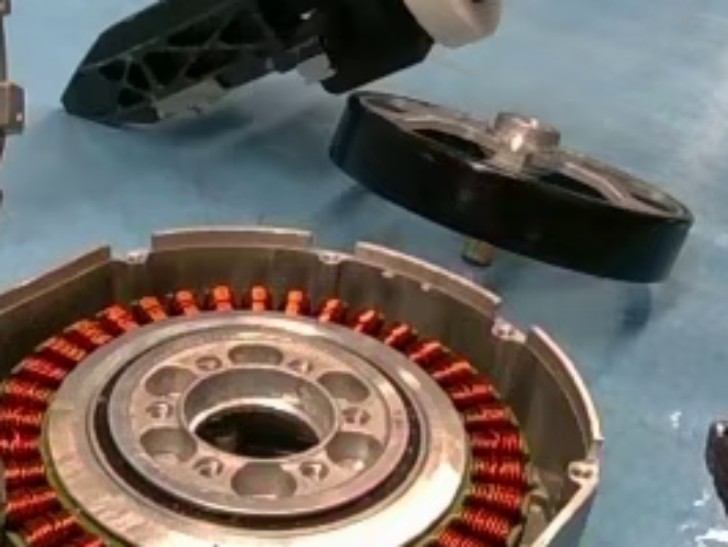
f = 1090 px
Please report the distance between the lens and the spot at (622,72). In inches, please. 16.2 inches.
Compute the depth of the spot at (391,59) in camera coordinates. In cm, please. 28.1 centimetres.
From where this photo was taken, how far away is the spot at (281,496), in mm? 144 millimetres.
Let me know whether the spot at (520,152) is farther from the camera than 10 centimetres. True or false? True.
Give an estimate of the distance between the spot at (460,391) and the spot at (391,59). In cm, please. 13.5 centimetres.
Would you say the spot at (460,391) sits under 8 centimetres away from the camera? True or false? False.
